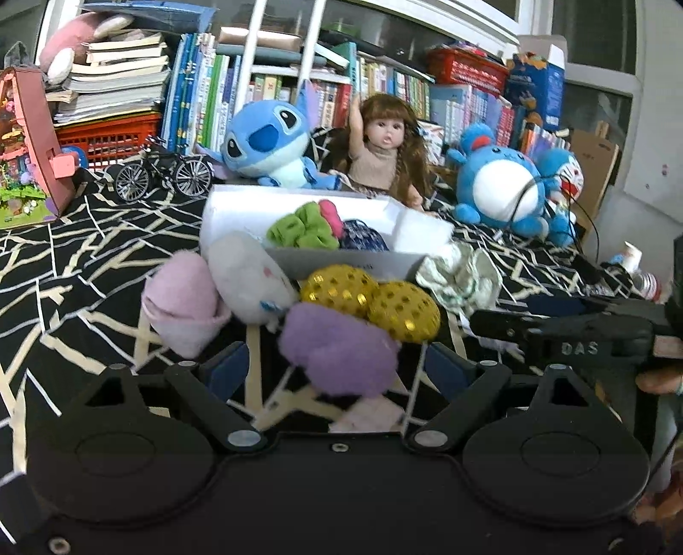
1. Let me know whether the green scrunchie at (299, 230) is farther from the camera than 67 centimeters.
No
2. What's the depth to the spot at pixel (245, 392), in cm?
17.7
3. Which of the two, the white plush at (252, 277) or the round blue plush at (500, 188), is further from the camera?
round blue plush
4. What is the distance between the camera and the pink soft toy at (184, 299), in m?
0.184
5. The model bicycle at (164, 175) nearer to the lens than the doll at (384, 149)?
Yes
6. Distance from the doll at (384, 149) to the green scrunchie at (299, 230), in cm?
30.5
